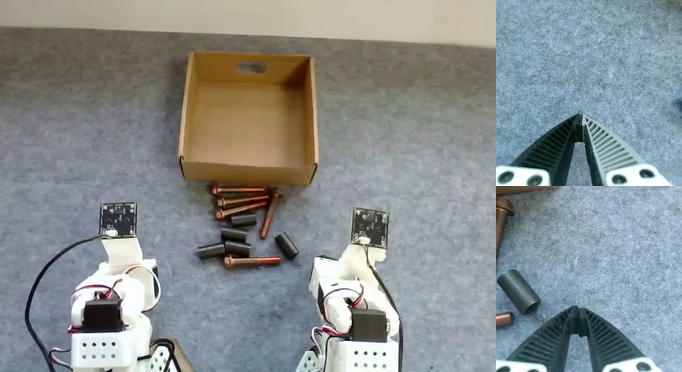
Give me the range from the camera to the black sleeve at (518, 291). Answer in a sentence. From the lens, the black sleeve at (518, 291) is about 13.3 centimetres away.
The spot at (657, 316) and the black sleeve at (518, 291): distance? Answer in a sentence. The spot at (657, 316) and the black sleeve at (518, 291) are 10.7 centimetres apart.
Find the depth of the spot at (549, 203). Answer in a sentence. The spot at (549, 203) sits 15.8 centimetres from the camera.
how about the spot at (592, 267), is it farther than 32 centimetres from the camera no
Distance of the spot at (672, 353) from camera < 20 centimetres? yes
